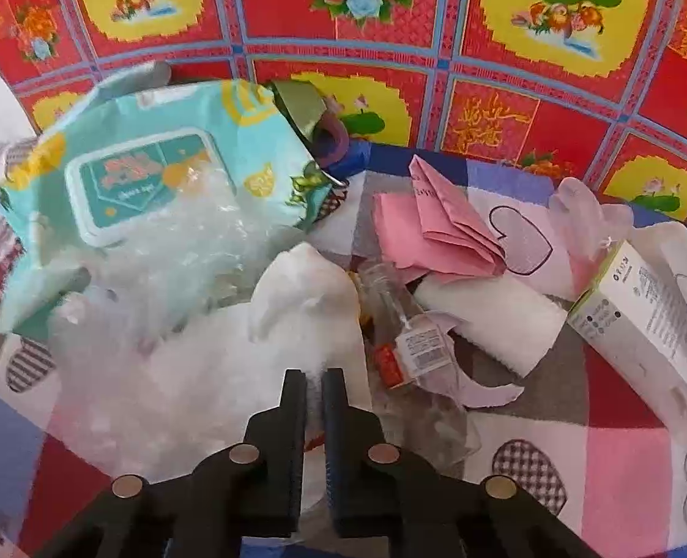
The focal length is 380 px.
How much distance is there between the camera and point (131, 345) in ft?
0.537

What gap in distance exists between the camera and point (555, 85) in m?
0.209

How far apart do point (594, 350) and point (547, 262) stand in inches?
2.56

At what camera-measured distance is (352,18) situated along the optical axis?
0.667ft

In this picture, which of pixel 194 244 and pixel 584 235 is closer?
pixel 194 244

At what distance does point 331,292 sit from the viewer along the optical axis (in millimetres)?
139

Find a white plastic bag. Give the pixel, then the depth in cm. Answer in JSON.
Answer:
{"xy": [304, 301], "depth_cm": 13.8}

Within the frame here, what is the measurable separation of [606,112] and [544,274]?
139 mm

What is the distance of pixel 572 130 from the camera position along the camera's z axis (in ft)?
0.765

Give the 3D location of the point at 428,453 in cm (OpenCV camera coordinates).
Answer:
(4.0, 8.0, 15.8)

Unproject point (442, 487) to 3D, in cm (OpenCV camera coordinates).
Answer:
(2.1, 4.3, 6.7)

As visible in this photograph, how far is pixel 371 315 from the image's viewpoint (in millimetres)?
175

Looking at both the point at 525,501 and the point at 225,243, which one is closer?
the point at 525,501

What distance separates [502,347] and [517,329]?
0.040 ft

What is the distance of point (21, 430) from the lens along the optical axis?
150 millimetres

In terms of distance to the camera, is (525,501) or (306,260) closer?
(525,501)

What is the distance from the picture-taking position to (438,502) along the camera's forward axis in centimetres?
6.2

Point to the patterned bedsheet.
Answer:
(622, 448)

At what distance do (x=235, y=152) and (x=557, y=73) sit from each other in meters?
0.227
